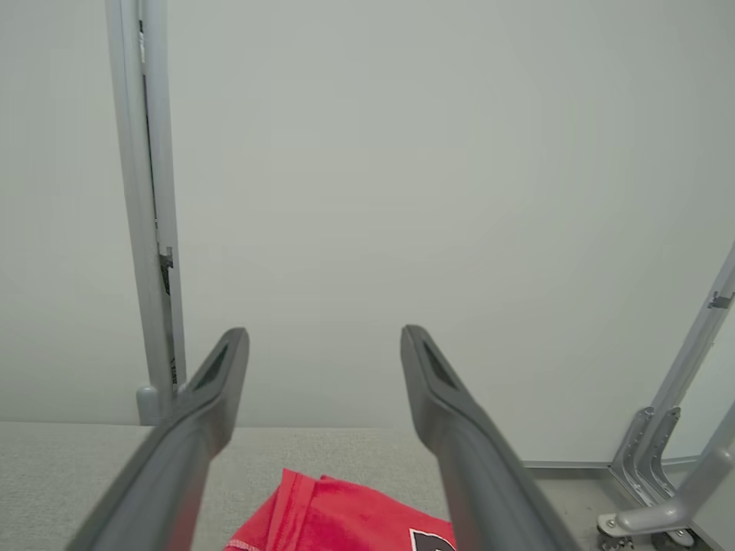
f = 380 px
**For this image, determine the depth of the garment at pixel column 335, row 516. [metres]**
approx. 0.270 m

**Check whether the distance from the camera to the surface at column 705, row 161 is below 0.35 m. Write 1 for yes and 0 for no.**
0

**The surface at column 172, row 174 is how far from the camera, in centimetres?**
approx. 53.6 cm

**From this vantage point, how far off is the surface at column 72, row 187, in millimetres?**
approx. 501 mm

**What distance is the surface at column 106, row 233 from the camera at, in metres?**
approx. 0.530 m

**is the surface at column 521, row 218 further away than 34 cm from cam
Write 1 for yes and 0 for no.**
1

